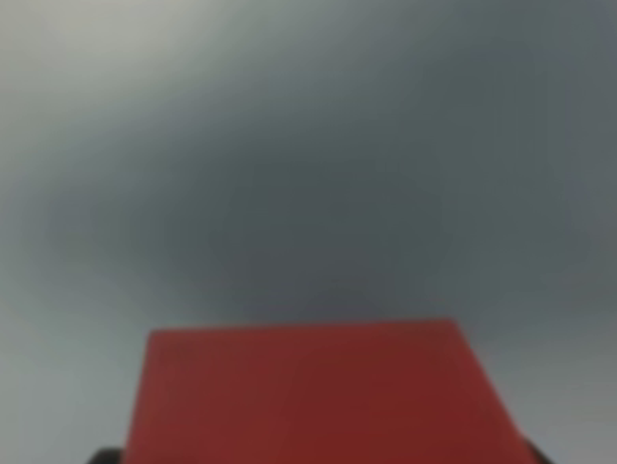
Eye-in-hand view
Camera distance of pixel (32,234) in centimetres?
17.1
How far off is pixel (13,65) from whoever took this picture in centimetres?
16.2
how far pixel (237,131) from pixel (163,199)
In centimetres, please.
1.8
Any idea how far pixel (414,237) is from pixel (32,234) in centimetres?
6.8
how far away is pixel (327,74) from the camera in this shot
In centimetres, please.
15.8
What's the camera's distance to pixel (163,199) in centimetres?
16.9
